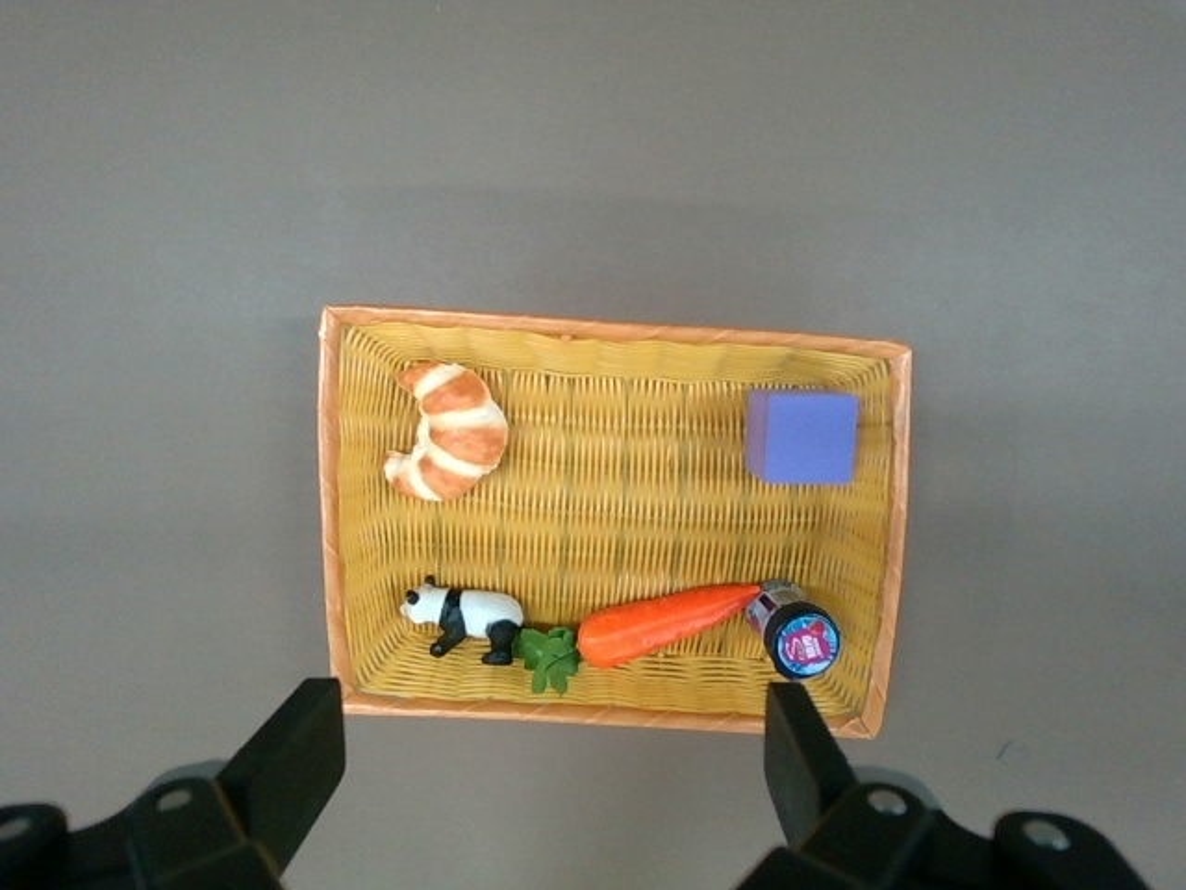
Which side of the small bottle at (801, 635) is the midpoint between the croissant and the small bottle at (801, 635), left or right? Left
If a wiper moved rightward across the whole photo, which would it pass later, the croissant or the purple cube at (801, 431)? The purple cube
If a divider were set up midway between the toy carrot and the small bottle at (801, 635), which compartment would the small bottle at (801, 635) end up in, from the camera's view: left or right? Right
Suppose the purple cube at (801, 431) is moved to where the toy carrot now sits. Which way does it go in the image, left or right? Left
